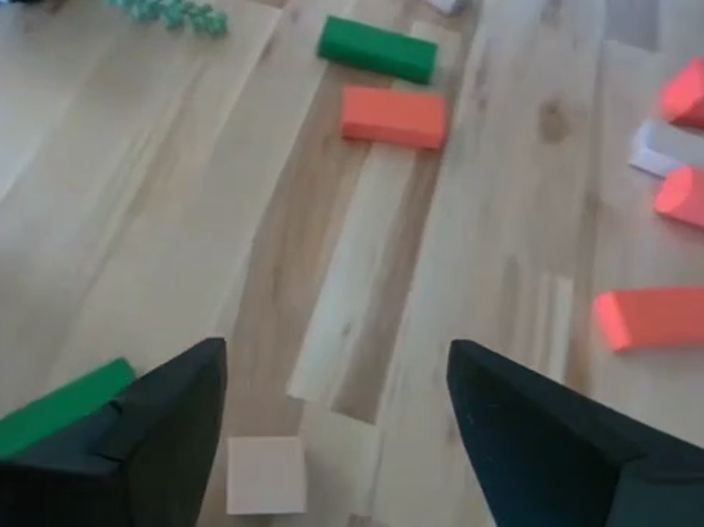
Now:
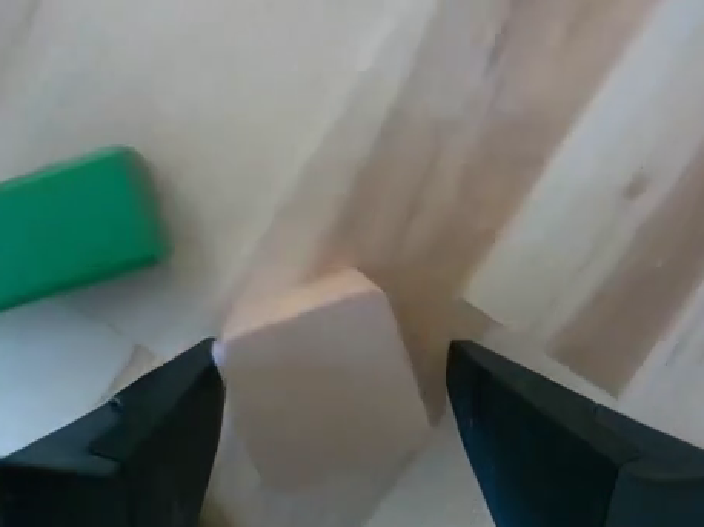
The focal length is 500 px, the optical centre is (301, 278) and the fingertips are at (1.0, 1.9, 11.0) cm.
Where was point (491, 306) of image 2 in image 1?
[301, 394]
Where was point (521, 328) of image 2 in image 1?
[318, 400]
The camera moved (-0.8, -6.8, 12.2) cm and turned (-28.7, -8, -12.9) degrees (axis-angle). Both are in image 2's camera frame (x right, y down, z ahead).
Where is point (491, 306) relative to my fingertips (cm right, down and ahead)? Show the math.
Same point in image 1: (301, 394)
Lens distortion: small
With the camera's turn undone = (301, 394) rotated by (28.7, 8, 12.9) degrees = (375, 145)
Parallax in y = 145 - 306 = -161 px
Pixels from centre = 145 - 278 = -133 px
Depth = (focal length * move down - pixels from centre * move ahead) / parallax = (500 * (-6.8) - (-133) * 12.2) / (-161) = (-3400 - (-1622.6)) / (-161) = -1777.4 / (-161) = 11.0 cm
Right of the camera = (x - centre x) * depth / focal length = (491 - 301) * 11.0 / 500 = 4.2 cm
Down from the camera = (y - centre y) * depth / focal length = (306 - 278) * 11.0 / 500 = 0.6 cm
Offset = (right, down, depth) - fingertips = (4.2, 0.6, 11.0) - (1.0, 1.9, 11.0) = (3.2, -1.3, 0.0) cm
Would closing now pinch that exact spot? maybe
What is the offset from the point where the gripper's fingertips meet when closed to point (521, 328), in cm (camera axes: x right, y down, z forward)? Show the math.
Same point in image 1: (318, 400)
Lens distortion: small
With the camera's turn undone = (318, 400) rotated by (28.7, 8, 12.9) degrees = (390, 155)
Parallax in y = 155 - 328 = -173 px
Pixels from centre = 155 - 278 = -123 px
Depth = (focal length * move down - pixels from centre * move ahead) / parallax = (500 * (-6.8) - (-123) * 12.2) / (-173) = (-3400 - (-1500.6)) / (-173) = -1899.4 / (-173) = 11.0 cm
Right of the camera = (x - centre x) * depth / focal length = (521 - 301) * 11.0 / 500 = 4.8 cm
Down from the camera = (y - centre y) * depth / focal length = (328 - 278) * 11.0 / 500 = 1.1 cm
Offset = (right, down, depth) - fingertips = (4.8, 1.1, 11.0) - (1.0, 1.9, 11.0) = (3.8, -0.8, 0.0) cm
Would closing now pinch that exact spot? maybe
